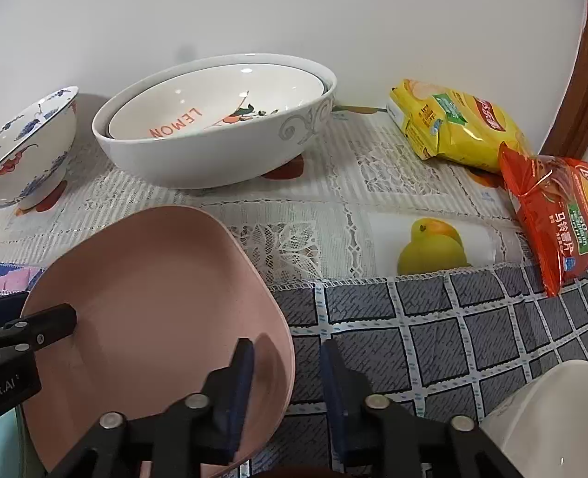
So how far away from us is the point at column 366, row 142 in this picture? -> 26.1cm
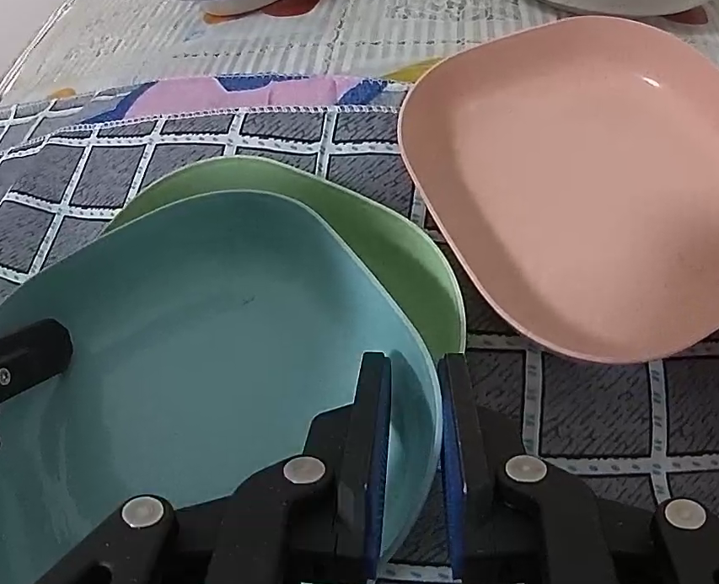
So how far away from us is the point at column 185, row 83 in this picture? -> 24.4cm
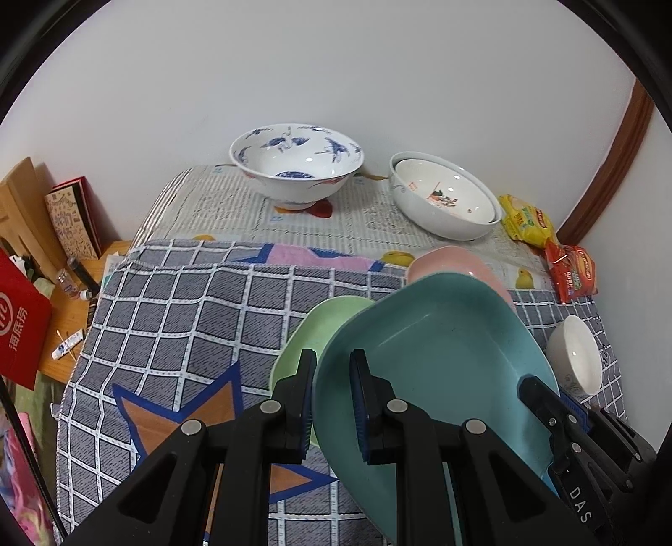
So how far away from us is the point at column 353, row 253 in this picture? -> 31.7cm
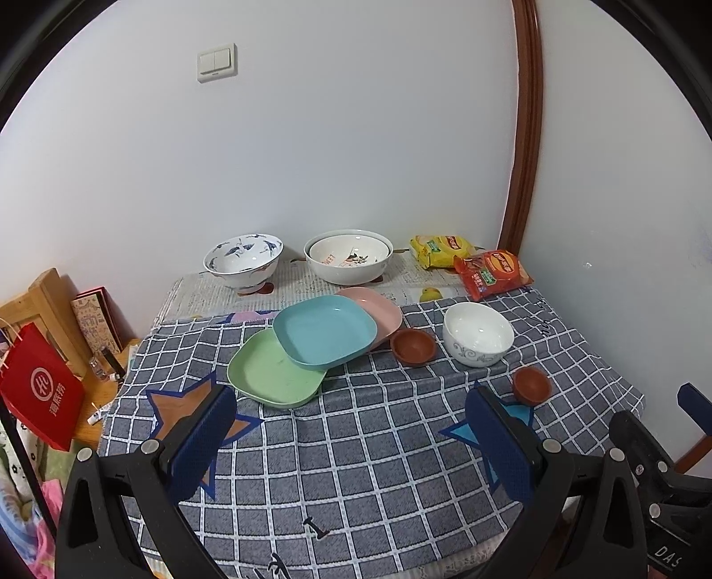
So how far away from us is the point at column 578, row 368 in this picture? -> 37.9cm
